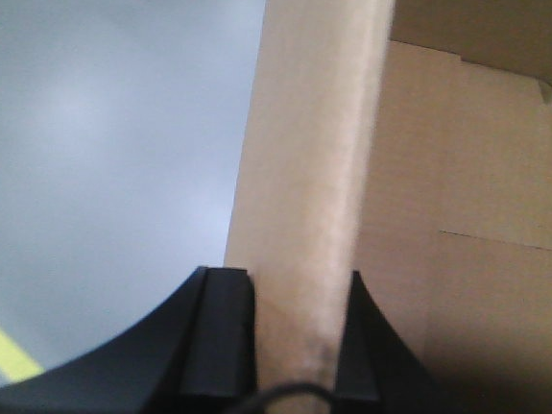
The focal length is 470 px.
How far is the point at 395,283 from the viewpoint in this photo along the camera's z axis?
1.099 ft

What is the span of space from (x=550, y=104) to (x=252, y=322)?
14.18 inches

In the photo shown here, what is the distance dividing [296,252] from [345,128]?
0.079ft

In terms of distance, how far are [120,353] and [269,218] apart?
0.05 m

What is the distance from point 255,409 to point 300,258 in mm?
26

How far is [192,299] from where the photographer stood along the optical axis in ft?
0.31

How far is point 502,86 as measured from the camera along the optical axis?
35.2cm

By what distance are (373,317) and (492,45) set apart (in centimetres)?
28.4

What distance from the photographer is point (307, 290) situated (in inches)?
3.23

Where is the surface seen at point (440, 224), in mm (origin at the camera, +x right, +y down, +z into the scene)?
(112, 12, 327)

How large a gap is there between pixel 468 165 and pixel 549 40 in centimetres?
9.3

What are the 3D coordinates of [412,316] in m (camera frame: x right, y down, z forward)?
(0.096, 0.077, 0.338)

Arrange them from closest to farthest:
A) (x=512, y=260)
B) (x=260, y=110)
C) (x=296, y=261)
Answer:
(x=296, y=261) → (x=260, y=110) → (x=512, y=260)

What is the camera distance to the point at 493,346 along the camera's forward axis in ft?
1.10

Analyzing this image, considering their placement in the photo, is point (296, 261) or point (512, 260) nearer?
point (296, 261)

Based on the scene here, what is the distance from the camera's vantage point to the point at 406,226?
0.33m

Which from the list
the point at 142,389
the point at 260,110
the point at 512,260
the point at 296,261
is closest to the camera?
the point at 142,389

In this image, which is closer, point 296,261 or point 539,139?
point 296,261

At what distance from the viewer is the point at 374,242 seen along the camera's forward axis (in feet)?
1.11

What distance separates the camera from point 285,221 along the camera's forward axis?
9.8cm

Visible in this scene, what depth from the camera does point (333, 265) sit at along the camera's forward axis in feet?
0.26

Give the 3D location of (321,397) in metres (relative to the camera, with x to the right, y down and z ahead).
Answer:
(0.007, 0.030, 0.077)

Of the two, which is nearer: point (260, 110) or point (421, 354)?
point (260, 110)
